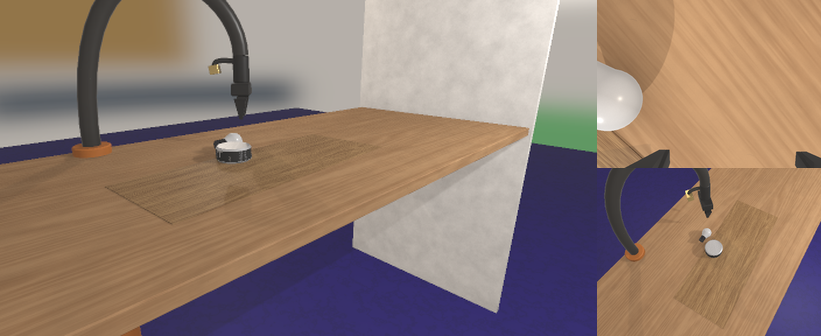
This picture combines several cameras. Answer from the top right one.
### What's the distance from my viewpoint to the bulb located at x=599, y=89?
Roughly 6.2 inches.

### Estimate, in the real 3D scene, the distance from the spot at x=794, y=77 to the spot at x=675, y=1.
Approximately 4.5 inches.

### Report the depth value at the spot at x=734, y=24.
It's about 7.2 inches away.

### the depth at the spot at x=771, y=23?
Roughly 7.2 inches.

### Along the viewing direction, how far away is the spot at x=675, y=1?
Around 7.2 inches.

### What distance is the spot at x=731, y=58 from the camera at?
Estimated at 7.5 inches.

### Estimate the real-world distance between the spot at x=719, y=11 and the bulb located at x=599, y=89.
Estimated: 4.1 inches.

